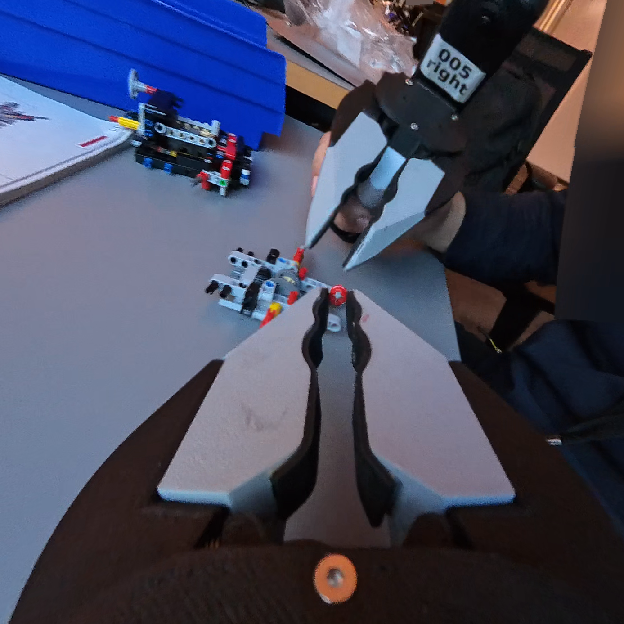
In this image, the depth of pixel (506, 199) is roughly 38.1 cm.
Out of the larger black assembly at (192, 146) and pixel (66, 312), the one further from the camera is the larger black assembly at (192, 146).
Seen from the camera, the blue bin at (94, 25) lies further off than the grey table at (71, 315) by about 14.0 cm.
